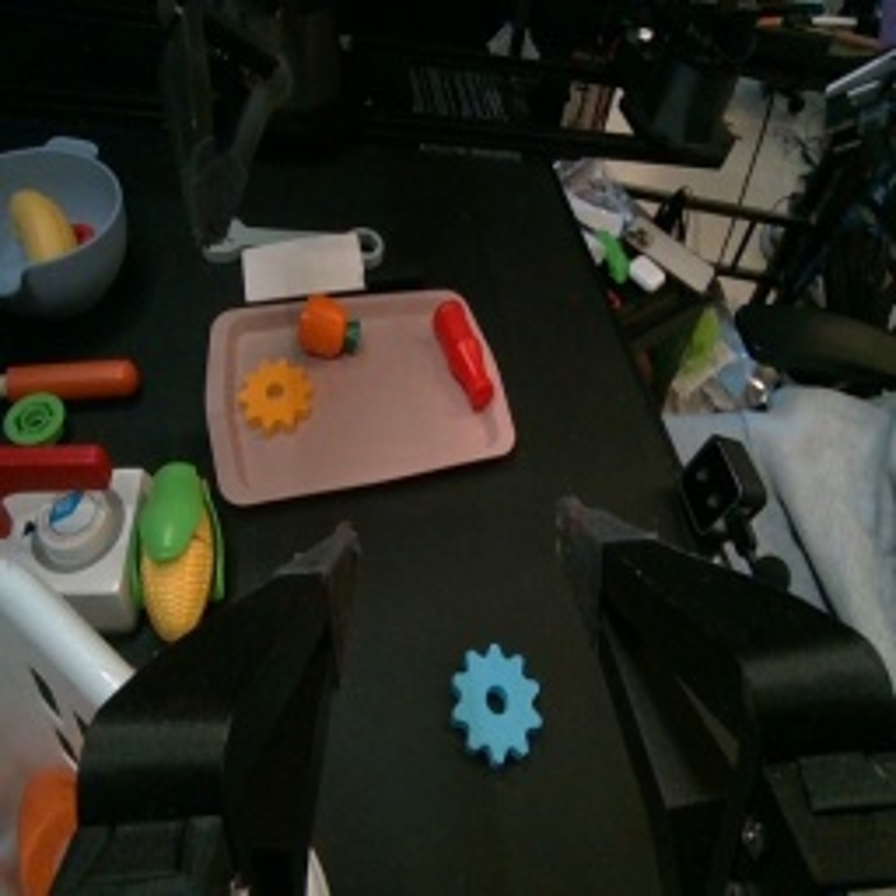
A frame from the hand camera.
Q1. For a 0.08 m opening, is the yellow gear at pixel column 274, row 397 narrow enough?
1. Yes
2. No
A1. 1. Yes

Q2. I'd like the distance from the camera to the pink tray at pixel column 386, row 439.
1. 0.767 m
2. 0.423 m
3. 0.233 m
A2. 2. 0.423 m

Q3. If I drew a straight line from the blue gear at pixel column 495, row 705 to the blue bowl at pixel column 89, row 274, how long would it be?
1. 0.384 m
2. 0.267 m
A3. 1. 0.384 m

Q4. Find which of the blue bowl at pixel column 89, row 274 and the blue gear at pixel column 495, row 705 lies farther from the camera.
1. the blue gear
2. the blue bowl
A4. 2. the blue bowl

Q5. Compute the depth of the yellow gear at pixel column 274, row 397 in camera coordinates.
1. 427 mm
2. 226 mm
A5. 1. 427 mm

